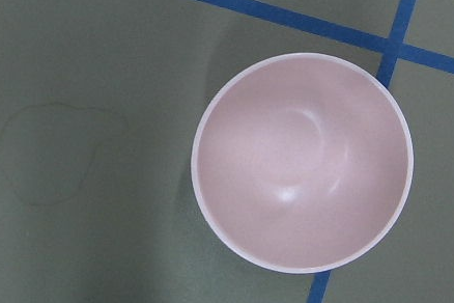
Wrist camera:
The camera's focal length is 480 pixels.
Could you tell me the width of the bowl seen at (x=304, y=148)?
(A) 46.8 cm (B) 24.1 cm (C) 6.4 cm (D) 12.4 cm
D
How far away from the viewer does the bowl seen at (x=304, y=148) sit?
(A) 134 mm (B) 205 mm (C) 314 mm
C
